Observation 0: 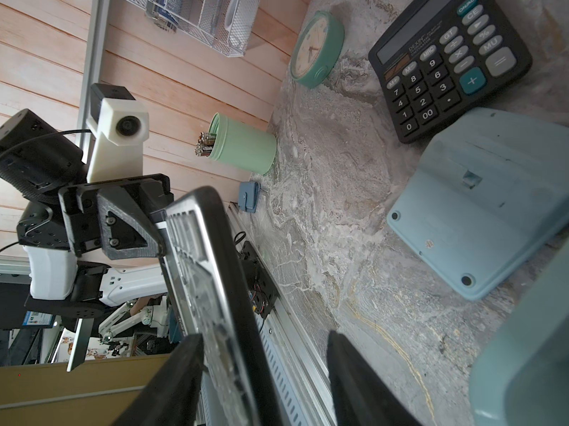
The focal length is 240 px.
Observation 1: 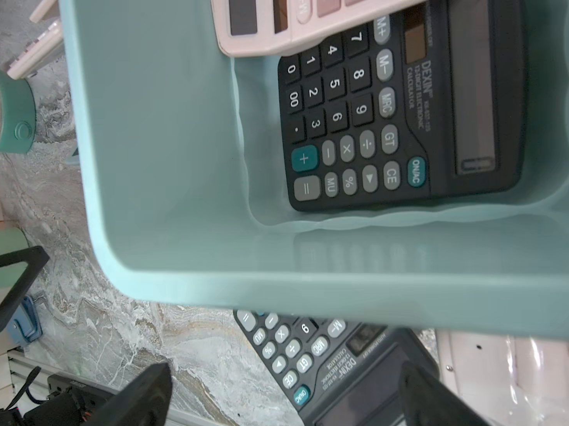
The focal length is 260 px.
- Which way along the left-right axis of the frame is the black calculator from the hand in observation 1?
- Right.
